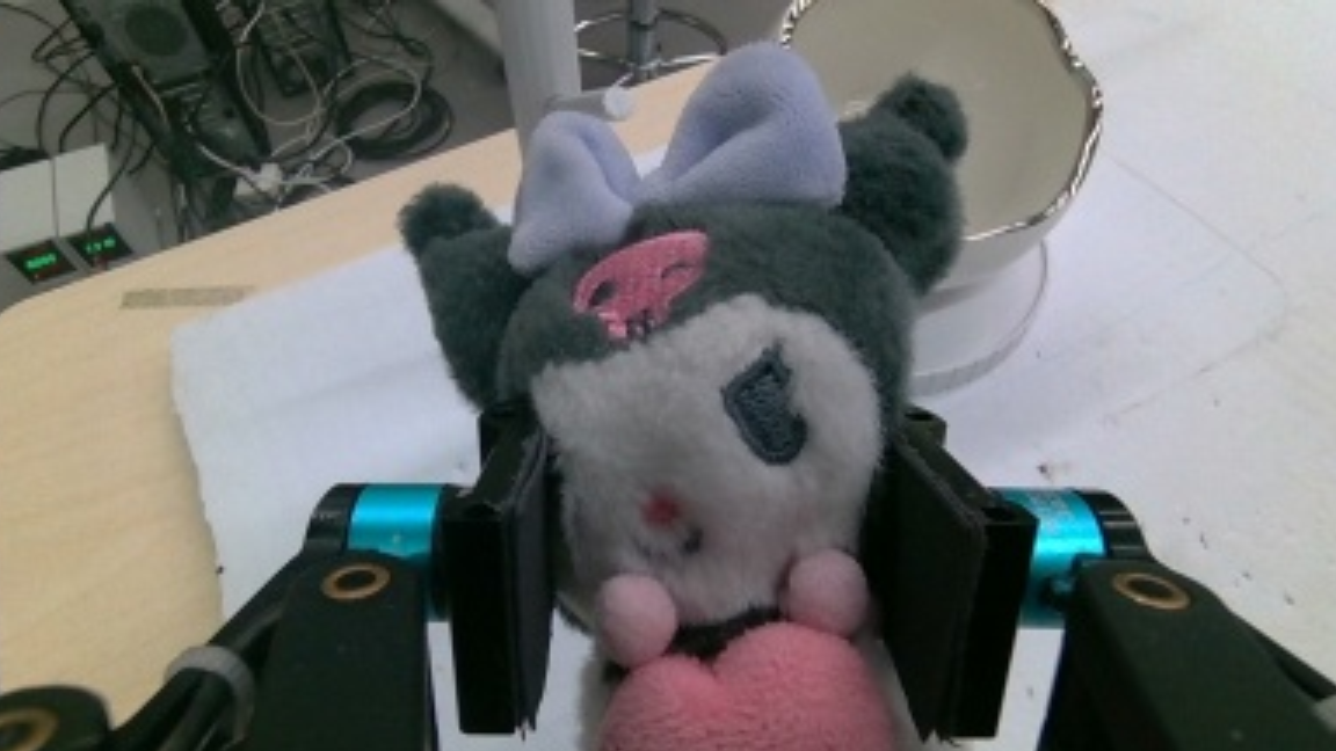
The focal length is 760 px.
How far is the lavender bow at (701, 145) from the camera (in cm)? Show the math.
Physical size ≈ 3.7 cm
Edges: (525, 185), (830, 116)
Size in pixels = √((830 − 525)² + (185 − 116)²) = 313 px
Distance = focal length × physical size / size in pixels = 760 × 3.7 / 313 = 9.0 cm
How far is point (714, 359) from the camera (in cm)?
7.8
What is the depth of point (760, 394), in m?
0.079
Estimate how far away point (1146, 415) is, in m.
0.307
